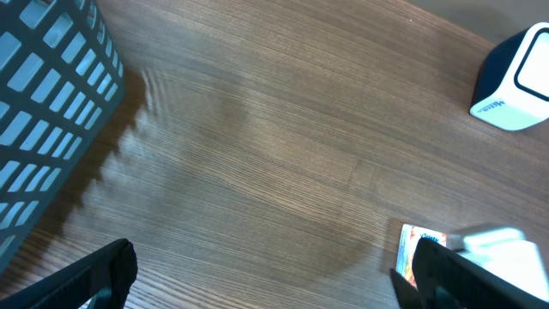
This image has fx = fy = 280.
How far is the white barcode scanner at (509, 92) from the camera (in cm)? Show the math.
True size ≈ 13.1 cm
Edges: (509, 39), (509, 130)
Size in pixels = 130 - 39 = 91 px
Distance from the camera = focal length × true size / size in pixels = 280 × 13.1 / 91 = 40.3 cm
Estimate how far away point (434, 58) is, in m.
0.434
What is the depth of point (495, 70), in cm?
39.7
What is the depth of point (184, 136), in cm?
35.2
